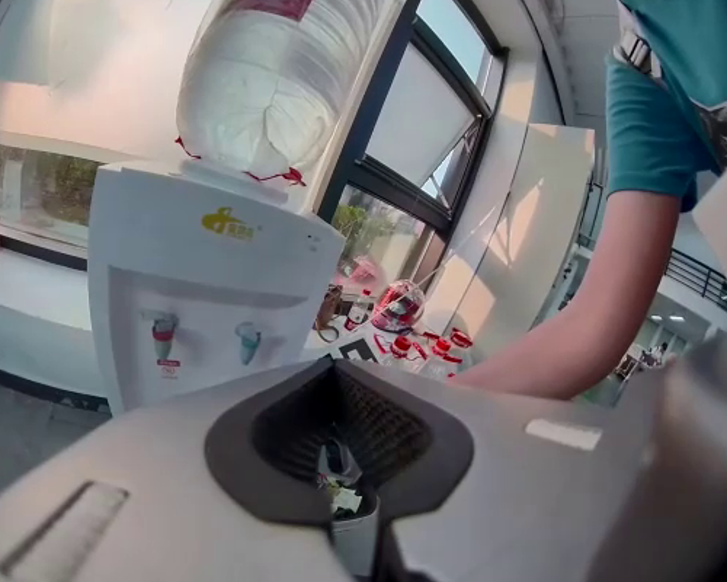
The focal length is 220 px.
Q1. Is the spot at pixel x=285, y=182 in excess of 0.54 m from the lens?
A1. no

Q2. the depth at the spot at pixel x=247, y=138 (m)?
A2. 0.183

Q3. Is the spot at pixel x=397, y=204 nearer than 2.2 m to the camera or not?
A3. yes

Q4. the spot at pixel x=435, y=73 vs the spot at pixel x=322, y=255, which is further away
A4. spot at pixel x=435, y=73

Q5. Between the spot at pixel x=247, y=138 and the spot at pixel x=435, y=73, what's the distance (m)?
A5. 1.286

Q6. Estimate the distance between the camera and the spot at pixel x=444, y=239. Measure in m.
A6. 1.402

